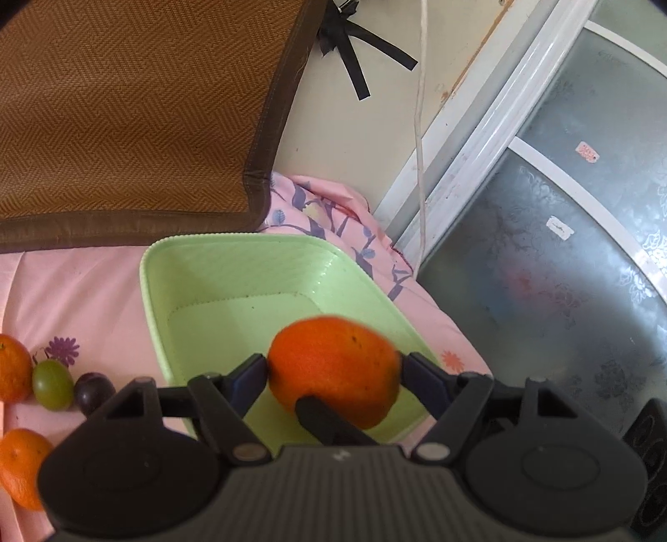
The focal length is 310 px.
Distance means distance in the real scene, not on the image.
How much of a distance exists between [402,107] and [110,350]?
46.5 cm

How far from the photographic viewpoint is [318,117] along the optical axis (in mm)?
353

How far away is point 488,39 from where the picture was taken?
347 millimetres

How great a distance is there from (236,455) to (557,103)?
1.713 ft

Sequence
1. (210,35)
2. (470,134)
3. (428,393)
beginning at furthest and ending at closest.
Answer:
1. (470,134)
2. (210,35)
3. (428,393)

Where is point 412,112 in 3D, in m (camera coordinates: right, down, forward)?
(0.111, -0.272, 0.421)

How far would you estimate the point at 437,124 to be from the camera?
44.7 cm

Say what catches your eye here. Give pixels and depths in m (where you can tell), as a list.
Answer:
- dark plum (94, 392): 0.110 m
- large orange (334, 359): 0.136 m
- light green basin (234, 267): 0.224 m
- brown woven mat (125, 104): 0.199 m
- green fruit (52, 384)
- glass door (563, 250)

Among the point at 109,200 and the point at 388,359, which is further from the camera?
the point at 109,200

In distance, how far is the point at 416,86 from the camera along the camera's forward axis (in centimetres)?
38.3

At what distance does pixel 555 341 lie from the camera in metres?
0.357

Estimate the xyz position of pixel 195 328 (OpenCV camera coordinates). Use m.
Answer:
(-0.102, 0.029, 0.200)

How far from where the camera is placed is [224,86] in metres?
0.243

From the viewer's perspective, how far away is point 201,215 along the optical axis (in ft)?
0.942

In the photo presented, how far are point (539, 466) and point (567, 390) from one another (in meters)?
0.419

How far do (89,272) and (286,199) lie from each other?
249 millimetres

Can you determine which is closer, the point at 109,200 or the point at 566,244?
the point at 109,200

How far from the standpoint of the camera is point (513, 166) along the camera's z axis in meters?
0.381
